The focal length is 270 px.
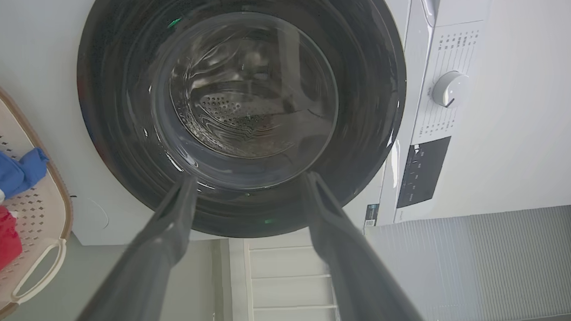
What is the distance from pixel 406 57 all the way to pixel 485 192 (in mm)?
424

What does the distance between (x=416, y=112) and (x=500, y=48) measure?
0.535 ft

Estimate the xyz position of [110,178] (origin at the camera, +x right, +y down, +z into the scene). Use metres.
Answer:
(-0.352, 0.035, 0.499)

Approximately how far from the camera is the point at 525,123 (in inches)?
21.54

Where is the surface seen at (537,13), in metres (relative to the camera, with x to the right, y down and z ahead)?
(0.396, -0.231, 0.431)

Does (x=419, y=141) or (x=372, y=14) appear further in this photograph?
(x=419, y=141)

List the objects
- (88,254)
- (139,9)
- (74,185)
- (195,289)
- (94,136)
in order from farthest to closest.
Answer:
1. (195,289)
2. (88,254)
3. (74,185)
4. (94,136)
5. (139,9)

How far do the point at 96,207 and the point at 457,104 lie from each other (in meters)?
0.73

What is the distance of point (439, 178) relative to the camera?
591 mm

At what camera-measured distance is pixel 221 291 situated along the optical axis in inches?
72.03

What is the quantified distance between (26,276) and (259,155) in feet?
1.40

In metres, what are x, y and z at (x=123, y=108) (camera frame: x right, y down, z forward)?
(-0.259, -0.083, 0.400)

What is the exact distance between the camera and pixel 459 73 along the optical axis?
1.484 ft

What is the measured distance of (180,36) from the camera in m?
0.38

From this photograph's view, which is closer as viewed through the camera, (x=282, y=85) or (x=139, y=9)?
(x=139, y=9)

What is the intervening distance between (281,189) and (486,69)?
0.41 metres

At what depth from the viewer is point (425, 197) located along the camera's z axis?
1.981 ft

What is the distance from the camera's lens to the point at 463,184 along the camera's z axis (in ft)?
2.03

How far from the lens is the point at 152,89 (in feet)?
1.37

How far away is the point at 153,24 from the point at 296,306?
2.00 meters

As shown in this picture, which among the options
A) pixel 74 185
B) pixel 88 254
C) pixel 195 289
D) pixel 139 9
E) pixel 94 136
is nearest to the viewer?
pixel 139 9

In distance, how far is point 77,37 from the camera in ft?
1.19
